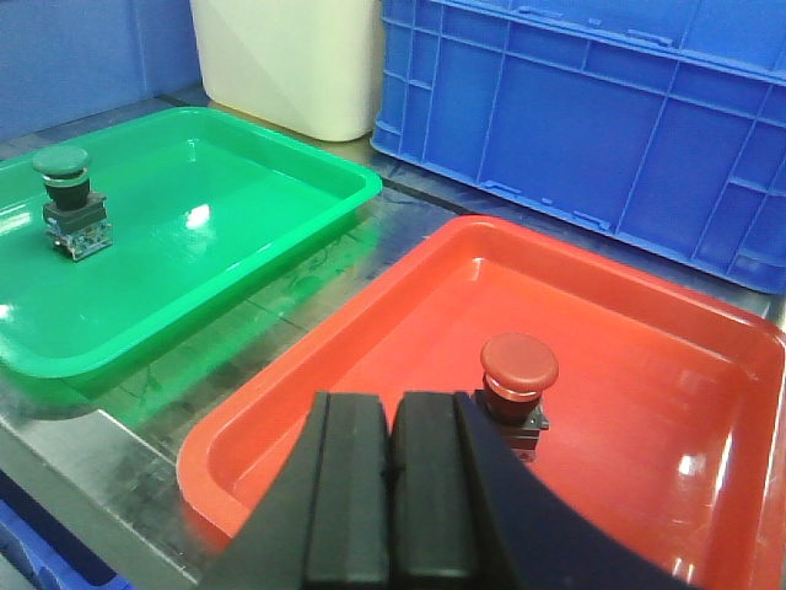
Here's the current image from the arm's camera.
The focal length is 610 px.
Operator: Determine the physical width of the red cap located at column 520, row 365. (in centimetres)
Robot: 3.6 cm or so.
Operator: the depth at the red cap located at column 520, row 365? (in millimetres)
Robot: That's 294 mm.
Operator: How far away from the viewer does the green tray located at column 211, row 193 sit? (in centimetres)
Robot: 55.3 cm from the camera.
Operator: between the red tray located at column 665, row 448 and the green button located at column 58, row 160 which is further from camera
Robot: The green button is deeper.
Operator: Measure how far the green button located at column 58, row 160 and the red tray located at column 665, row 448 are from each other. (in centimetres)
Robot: Estimated: 43.1 cm.
